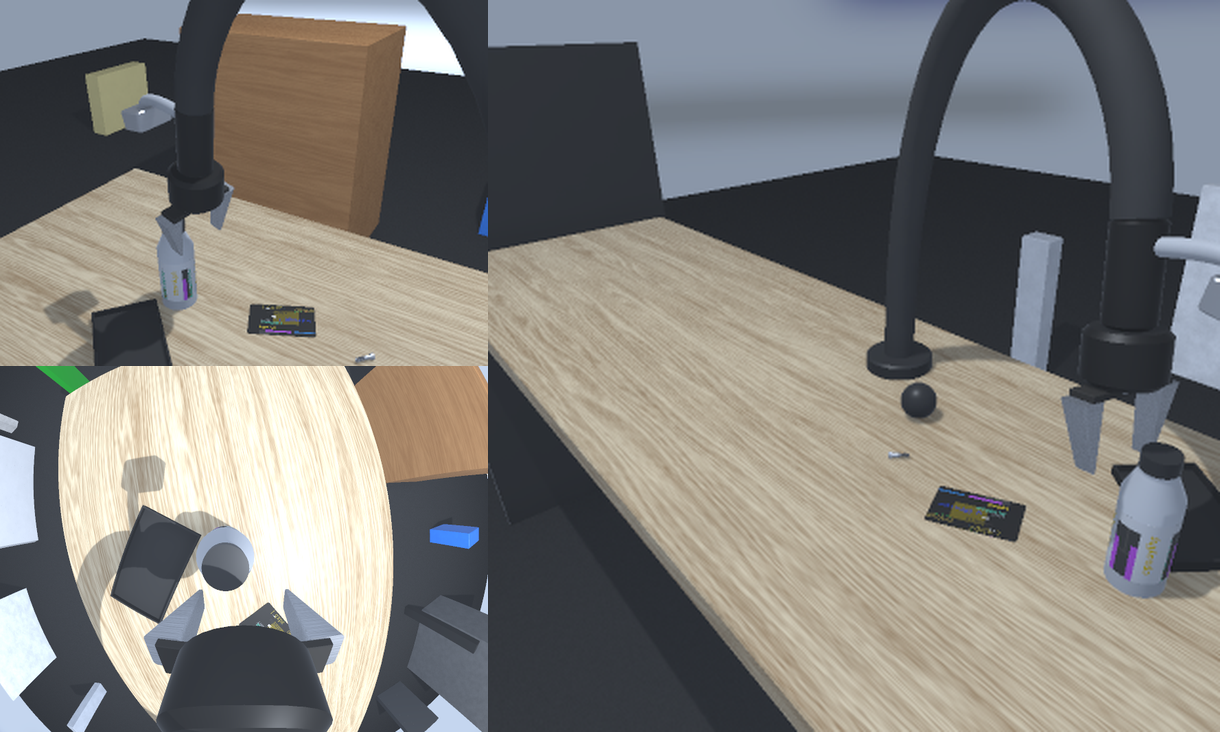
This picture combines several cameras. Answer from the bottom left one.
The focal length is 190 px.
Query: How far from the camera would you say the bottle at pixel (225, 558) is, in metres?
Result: The bottle at pixel (225, 558) has a depth from the camera of 0.119 m.
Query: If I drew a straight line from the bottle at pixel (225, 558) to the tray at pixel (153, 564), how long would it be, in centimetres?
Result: The distance from the bottle at pixel (225, 558) to the tray at pixel (153, 564) is 15.6 cm.
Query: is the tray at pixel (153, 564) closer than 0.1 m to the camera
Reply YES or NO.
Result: NO
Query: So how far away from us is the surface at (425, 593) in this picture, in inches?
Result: The camera sees the surface at (425, 593) at a depth of 46.5 in.
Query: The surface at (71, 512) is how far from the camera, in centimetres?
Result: The estimated depth of the surface at (71, 512) from the camera is 21.1 cm.
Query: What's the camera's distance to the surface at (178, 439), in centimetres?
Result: The distance from the camera to the surface at (178, 439) is 21.6 cm.
